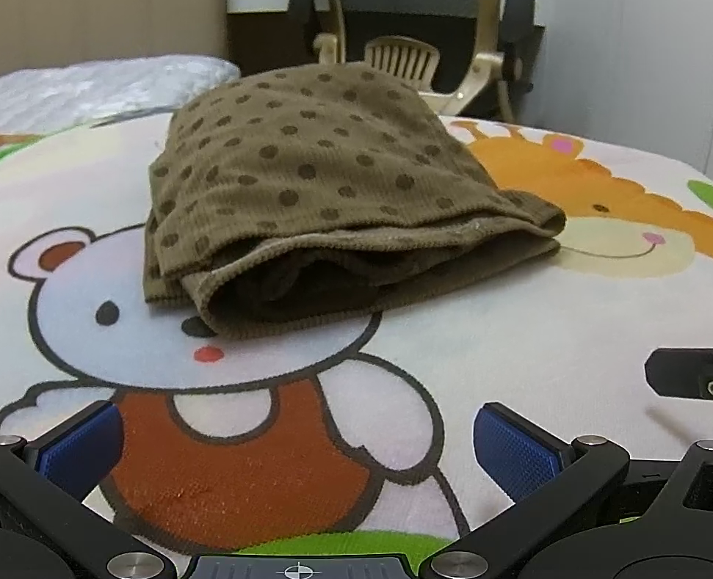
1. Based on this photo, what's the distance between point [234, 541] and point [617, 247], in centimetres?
~29.6 cm
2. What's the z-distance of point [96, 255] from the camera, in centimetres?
~29.1 cm
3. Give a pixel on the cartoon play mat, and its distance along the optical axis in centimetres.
[266, 450], 17.9 cm
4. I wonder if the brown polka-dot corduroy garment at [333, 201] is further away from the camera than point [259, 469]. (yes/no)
yes
